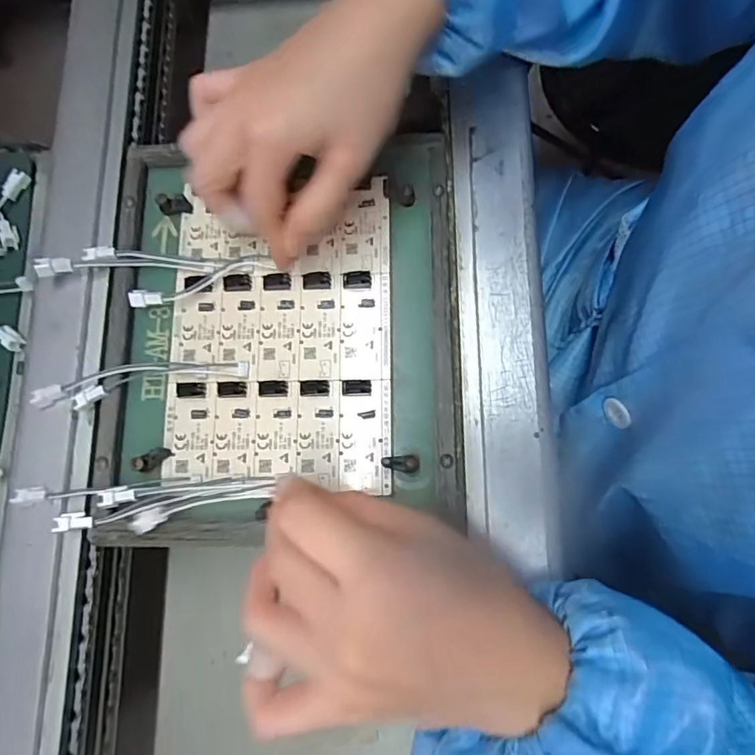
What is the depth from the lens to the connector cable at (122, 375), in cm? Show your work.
Opposite edges: (29, 402), (244, 362)
True size parallel to the image plane ≈ 12.5 cm
Size in the image = √((244 - 29)² + (402 - 362)²) = 219 px
Focal length ≈ 540 px
Depth = focal length · true size / size in the image = 540 · 12.5 / 219 = 30.8 cm
